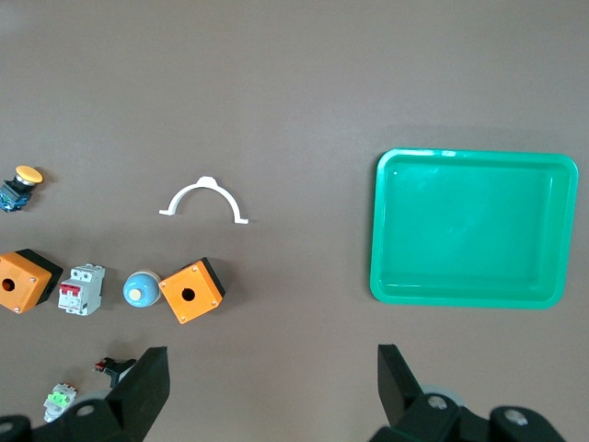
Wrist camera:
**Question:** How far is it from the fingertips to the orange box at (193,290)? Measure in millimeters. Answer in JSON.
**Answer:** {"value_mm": 440}

